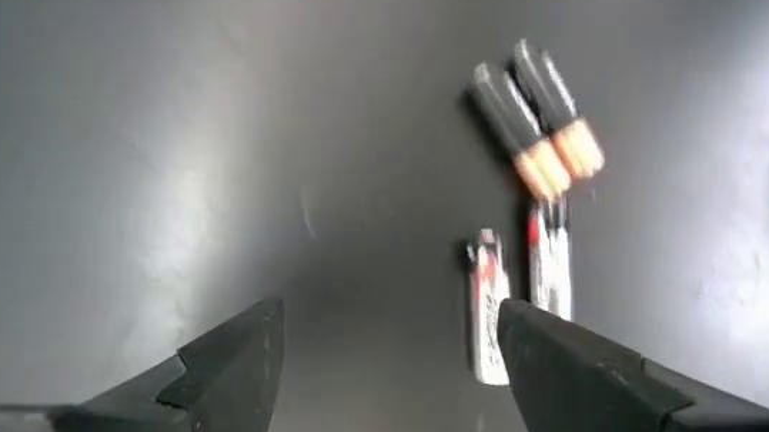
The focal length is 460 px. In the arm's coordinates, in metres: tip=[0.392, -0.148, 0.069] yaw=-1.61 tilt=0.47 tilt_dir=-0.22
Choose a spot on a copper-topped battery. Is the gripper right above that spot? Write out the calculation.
Copper-topped battery: pixel (504, 107)
Going straight down, the gripper lands at: (355, 310)
Offset right in the picture ≈ 0.053 m
Offset up in the picture ≈ 0.076 m
Picture right, in the arm's axes = (cos(yaw), sin(yaw)) = (cos(-1.61), sin(-1.61)) = (-0.039, -0.999)
Picture up, in the arm's axes = (-sin(yaw), cos(yaw)) = (0.999, -0.039)
Move = offset right × picture right + offset up × picture up = 0.053 × (-0.039, -0.999) + 0.076 × (0.999, -0.039) = (0.074, -0.056) m
New position = tip + move = (0.392, -0.148) + (0.074, -0.056) = (0.466, -0.204) m
Distance to move = √(0.074² + (-0.056)²) = 0.093 m
Lined up (within 0.02 m)? 0.093 ≥ 0.02, so no
